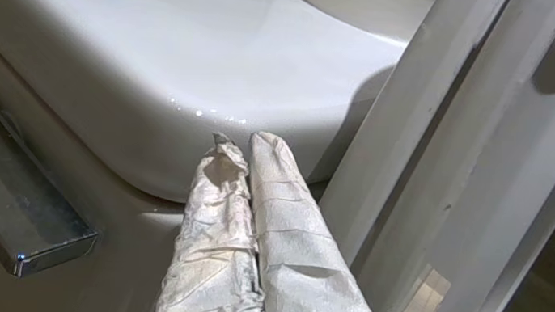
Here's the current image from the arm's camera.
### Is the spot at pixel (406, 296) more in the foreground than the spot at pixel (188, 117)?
no

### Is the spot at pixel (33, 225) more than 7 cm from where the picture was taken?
yes

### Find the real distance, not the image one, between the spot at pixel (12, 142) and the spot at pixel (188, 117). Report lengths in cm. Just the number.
6.4

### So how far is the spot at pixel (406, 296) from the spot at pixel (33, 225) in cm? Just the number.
10.5

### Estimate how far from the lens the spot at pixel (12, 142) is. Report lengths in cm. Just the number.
15.3

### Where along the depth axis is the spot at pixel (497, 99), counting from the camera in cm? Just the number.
14.2

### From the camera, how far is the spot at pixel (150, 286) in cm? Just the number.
14.0

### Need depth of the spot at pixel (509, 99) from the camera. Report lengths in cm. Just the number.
14.3

